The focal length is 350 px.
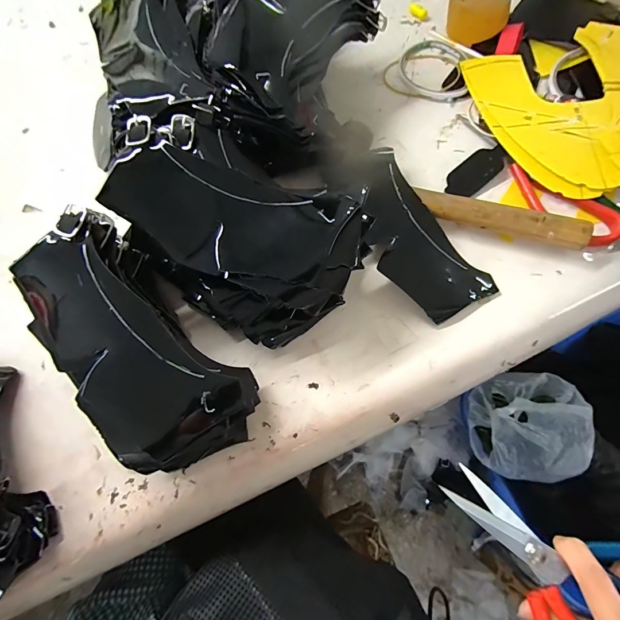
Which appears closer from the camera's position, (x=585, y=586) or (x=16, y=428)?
(x=585, y=586)

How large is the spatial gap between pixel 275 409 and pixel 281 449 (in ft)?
0.11

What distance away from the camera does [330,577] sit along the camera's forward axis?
1.013ft

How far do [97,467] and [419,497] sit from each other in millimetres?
779

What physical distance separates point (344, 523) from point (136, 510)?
0.29 metres

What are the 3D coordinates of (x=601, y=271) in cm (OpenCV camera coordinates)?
(26.4, -3.5, 31.3)

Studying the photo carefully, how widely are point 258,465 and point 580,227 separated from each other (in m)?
0.34

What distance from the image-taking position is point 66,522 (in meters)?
0.28

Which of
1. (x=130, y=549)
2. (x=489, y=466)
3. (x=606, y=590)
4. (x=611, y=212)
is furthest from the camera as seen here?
(x=489, y=466)

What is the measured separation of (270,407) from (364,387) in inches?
3.25

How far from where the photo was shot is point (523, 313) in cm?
30.9

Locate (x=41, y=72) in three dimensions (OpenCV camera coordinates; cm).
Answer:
(-35.9, -31.8, 46.3)

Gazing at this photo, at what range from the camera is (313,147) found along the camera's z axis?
33.0 cm

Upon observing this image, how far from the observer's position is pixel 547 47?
0.39 m

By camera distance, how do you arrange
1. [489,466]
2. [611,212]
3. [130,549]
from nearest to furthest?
[130,549], [611,212], [489,466]

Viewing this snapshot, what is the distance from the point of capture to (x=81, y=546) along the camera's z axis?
27.2cm

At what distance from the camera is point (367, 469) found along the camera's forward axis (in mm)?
879

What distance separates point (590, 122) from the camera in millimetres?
339

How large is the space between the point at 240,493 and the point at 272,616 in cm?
9.7

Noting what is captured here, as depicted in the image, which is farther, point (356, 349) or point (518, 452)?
point (518, 452)

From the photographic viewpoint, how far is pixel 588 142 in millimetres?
334

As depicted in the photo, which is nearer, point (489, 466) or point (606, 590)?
point (606, 590)

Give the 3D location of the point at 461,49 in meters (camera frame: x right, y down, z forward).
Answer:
(0.178, -0.306, 0.406)
